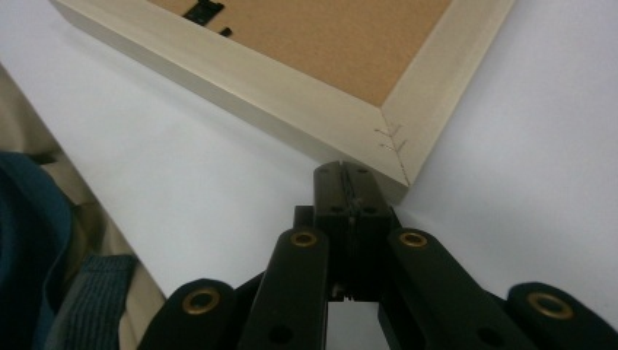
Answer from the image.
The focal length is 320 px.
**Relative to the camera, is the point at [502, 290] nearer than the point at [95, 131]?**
Yes

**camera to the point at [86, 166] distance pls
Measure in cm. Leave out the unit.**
13.9

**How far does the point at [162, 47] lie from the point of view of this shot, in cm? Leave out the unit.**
14.4

